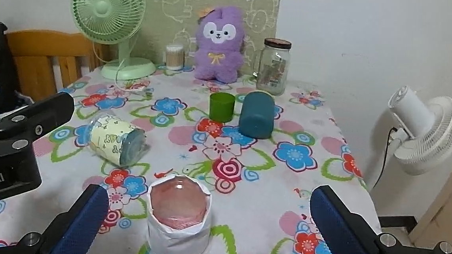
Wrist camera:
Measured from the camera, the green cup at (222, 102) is 0.47 m away.
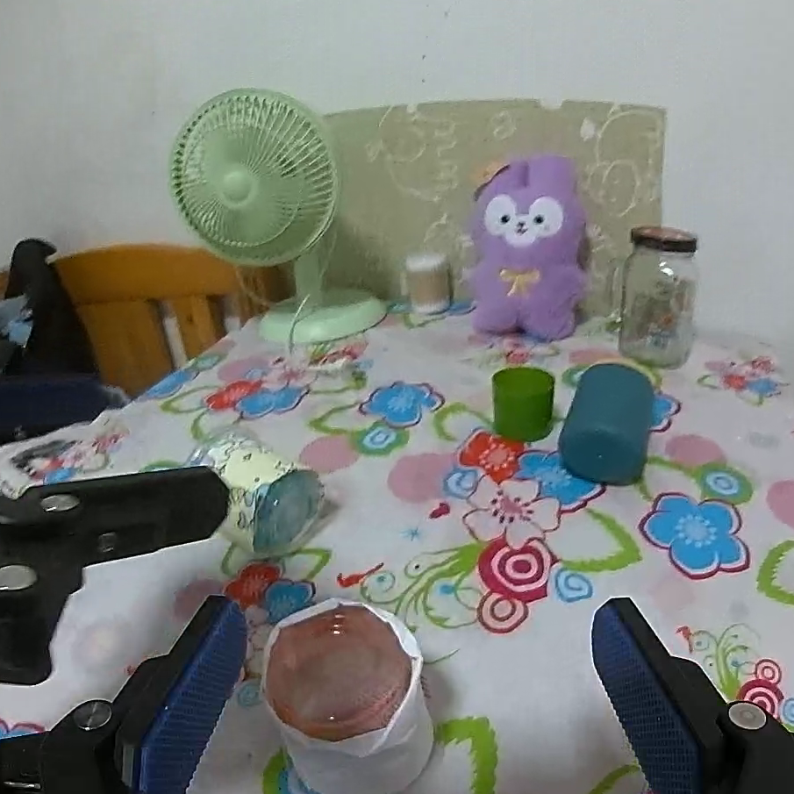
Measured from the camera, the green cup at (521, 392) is 0.41 m away.
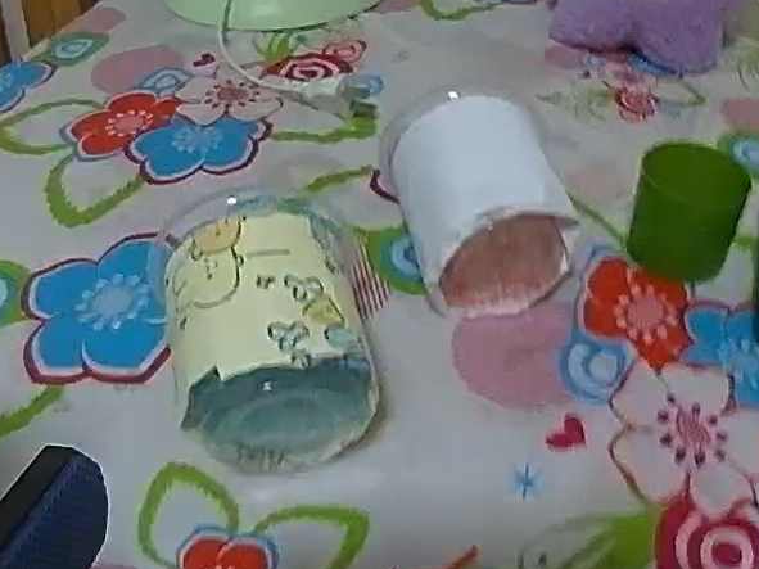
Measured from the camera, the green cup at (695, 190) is 0.35 m away.
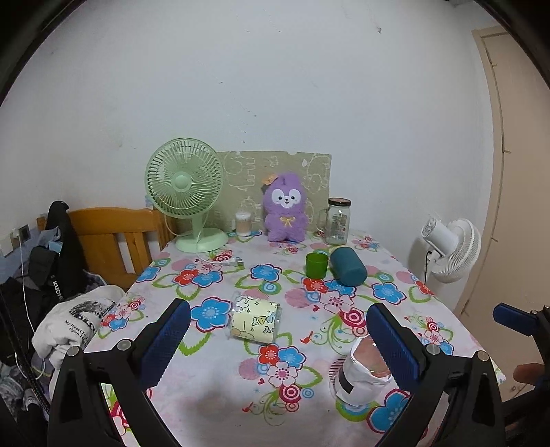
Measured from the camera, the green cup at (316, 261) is 0.49 m away.
